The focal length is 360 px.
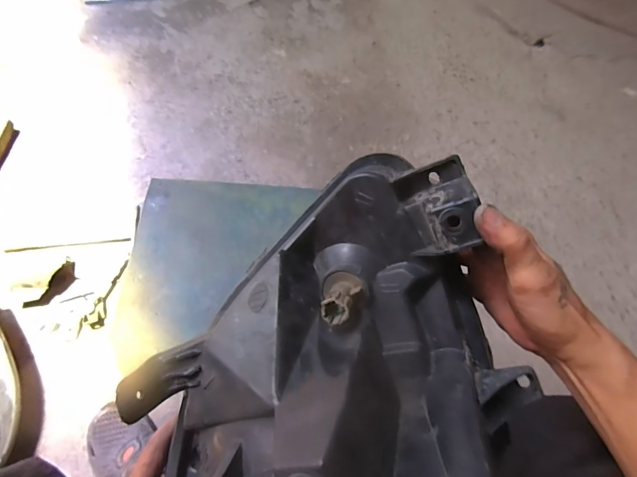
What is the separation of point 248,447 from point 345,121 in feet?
3.128

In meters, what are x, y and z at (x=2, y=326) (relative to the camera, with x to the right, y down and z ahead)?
(-0.621, 0.172, 0.674)

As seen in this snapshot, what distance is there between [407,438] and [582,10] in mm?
1784

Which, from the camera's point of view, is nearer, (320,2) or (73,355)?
(73,355)

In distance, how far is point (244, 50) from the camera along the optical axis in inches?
45.33

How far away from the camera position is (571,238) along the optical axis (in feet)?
3.219

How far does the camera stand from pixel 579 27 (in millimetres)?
1327

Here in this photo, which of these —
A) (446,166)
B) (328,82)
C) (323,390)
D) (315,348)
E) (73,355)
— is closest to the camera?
(323,390)

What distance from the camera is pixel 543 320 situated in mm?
266

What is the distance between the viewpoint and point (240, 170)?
952 mm

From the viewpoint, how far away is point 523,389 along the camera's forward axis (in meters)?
0.293

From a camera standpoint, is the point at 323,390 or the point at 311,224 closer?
the point at 323,390

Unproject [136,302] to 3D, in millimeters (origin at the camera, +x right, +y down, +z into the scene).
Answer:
(-369, 129, 713)

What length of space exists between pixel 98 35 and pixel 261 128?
68.3cm

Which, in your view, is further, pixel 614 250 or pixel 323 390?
pixel 614 250

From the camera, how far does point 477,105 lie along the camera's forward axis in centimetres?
112.3

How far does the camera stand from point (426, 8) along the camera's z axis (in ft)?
4.377

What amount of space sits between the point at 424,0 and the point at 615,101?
0.719m

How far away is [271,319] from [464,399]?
0.470 feet

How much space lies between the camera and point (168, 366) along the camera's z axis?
0.274 metres

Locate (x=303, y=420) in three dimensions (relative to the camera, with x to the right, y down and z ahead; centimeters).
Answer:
(-1.0, 10.6, 21.8)

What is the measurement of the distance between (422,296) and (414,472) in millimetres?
127

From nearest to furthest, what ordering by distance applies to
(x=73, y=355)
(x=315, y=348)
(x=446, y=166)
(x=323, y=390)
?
(x=323, y=390), (x=315, y=348), (x=446, y=166), (x=73, y=355)
